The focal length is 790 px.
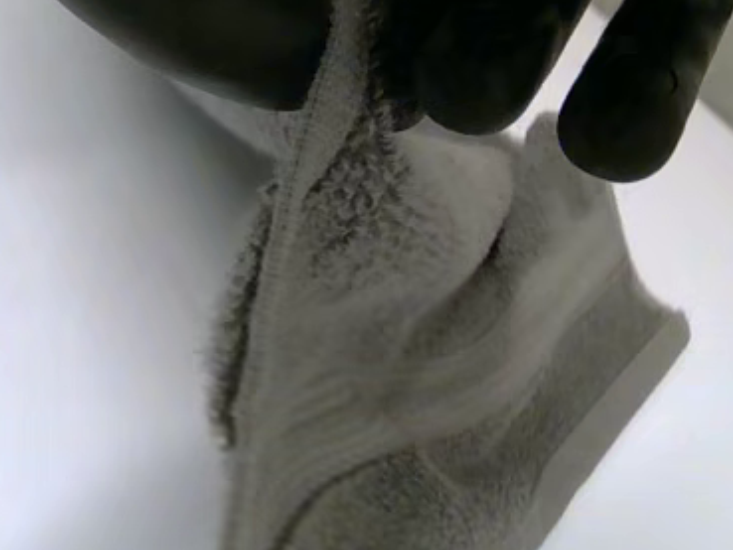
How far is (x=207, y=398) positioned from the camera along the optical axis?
0.30 m

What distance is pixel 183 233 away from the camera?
0.34 m

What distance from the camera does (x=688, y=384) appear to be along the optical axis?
0.42 metres

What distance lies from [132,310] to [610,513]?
217 mm

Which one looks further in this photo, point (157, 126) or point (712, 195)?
point (712, 195)

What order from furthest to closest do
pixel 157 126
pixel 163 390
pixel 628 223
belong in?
pixel 628 223 → pixel 157 126 → pixel 163 390

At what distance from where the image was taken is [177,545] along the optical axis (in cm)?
26.6

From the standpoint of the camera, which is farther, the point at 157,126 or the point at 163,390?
the point at 157,126

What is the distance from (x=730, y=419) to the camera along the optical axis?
1.371ft

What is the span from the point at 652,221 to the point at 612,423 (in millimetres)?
187

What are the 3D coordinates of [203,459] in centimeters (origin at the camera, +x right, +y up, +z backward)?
(-5.7, -6.4, -28.5)

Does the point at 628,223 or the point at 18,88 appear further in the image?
the point at 628,223

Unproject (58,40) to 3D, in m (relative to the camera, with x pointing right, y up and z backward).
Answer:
(-0.154, 0.117, -0.382)

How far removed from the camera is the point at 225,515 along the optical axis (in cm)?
27.6

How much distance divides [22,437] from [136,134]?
0.502 feet

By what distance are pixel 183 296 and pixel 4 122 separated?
0.380ft

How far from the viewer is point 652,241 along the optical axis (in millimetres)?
496

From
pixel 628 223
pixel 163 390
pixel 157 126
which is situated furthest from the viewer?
pixel 628 223

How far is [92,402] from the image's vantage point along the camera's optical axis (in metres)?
0.28

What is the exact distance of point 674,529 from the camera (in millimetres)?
356

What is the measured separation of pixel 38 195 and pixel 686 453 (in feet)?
1.05

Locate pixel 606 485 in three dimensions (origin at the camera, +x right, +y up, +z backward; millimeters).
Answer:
(105, -91, -352)
